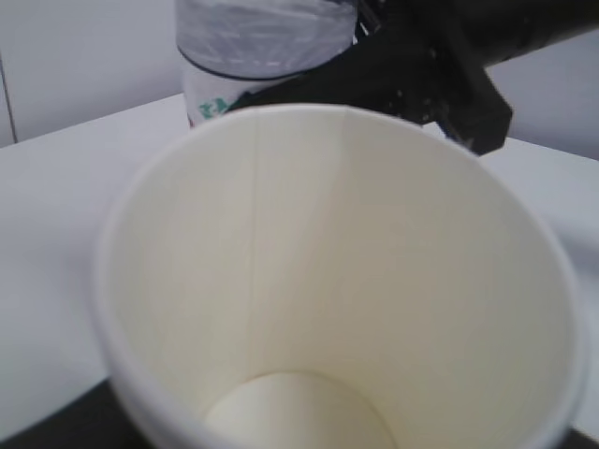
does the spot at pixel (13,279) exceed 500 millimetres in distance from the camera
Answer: No
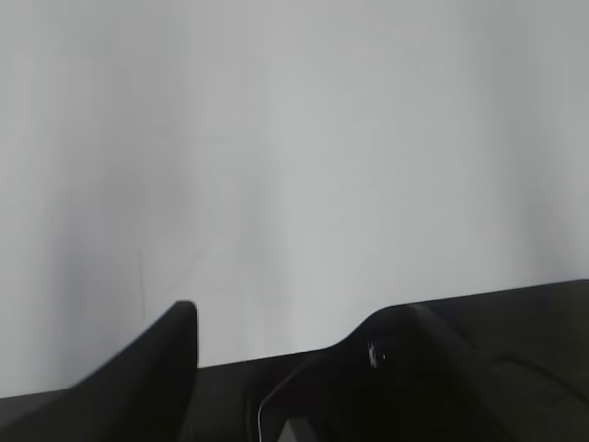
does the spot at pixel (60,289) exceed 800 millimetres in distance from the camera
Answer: No
